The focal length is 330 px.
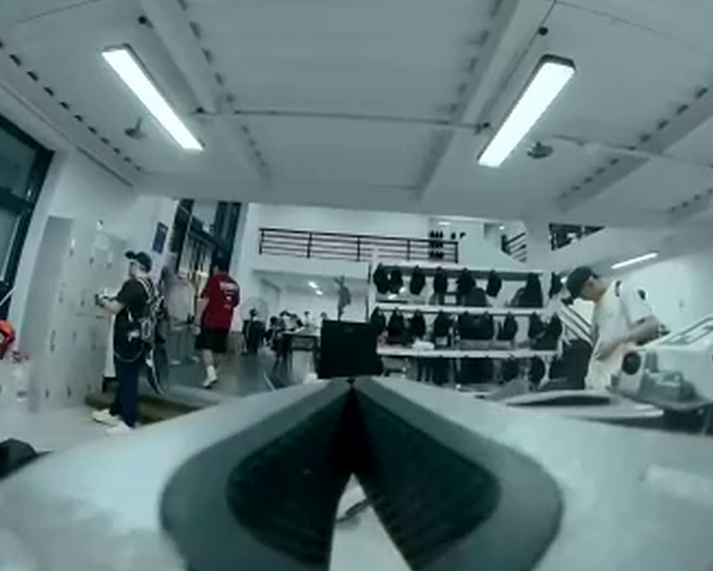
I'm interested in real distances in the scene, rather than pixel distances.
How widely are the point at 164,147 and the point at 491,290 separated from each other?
3804mm

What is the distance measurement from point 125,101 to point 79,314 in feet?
6.989

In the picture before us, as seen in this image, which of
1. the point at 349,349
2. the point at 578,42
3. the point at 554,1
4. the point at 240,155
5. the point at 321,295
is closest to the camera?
the point at 554,1

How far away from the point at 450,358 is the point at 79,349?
3668 mm

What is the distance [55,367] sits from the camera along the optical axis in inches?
96.19

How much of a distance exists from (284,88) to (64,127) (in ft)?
7.924

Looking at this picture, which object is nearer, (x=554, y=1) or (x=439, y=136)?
(x=554, y=1)

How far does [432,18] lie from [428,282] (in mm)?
2340

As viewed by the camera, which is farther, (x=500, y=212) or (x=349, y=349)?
(x=500, y=212)

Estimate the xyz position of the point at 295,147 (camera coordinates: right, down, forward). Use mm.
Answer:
(-608, -1362, 3026)

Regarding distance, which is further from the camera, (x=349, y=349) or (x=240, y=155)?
(x=240, y=155)

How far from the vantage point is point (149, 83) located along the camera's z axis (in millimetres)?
1561

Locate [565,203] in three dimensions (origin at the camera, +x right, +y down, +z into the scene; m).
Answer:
(2.641, -0.923, 3.683)

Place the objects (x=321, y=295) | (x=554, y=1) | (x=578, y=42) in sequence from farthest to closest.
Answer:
1. (x=321, y=295)
2. (x=578, y=42)
3. (x=554, y=1)

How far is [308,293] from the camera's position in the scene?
5.438 meters

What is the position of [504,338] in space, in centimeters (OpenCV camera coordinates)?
(144.9, 55.9, 317.7)

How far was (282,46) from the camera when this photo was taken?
1.706 m

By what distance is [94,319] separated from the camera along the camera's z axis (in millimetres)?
2943

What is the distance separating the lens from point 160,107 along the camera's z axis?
5.943 ft

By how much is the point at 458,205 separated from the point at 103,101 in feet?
13.026

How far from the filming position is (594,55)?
4.972 feet

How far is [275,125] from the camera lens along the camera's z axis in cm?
263.3

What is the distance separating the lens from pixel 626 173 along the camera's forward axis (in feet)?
8.841
